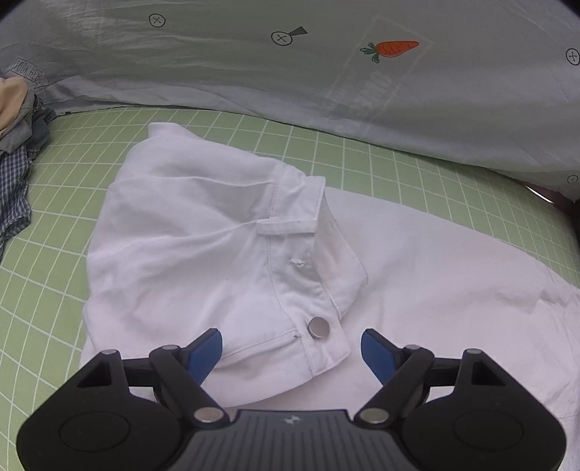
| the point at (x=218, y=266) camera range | 0.191 metres |
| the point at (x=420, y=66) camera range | 0.283 metres |
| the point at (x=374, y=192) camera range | 0.325 metres |
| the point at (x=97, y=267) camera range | 0.176 metres |
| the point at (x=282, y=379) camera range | 0.179 metres |
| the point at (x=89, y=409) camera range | 0.046 metres |
